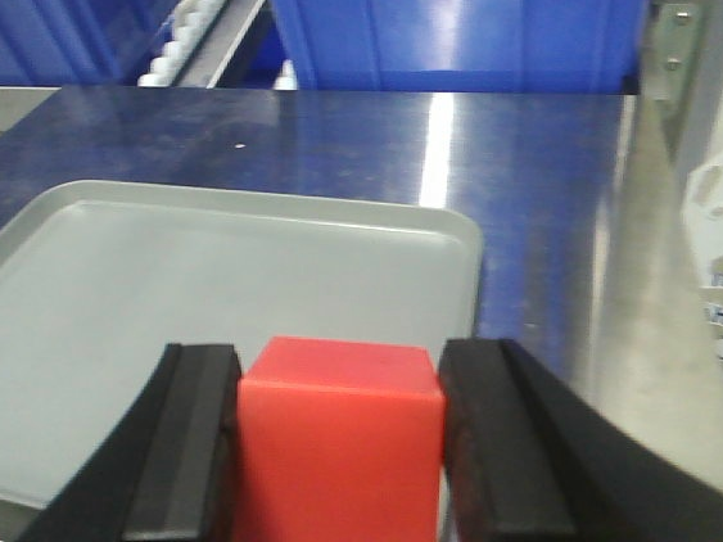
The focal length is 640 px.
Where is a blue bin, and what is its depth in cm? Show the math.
Location: (432, 8)
Edge pixels: (274, 8), (646, 8)
Span in the image = 646 - 274 = 372 px
Actual span ≈ 31.6 cm
Distance = focal length · actual span / span in the image = 640 · 31.6 / 372 = 54.4 cm
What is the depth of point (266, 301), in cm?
41.2
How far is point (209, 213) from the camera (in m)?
0.493
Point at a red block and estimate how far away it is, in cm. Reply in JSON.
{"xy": [340, 419], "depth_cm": 10.2}
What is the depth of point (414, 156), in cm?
52.4
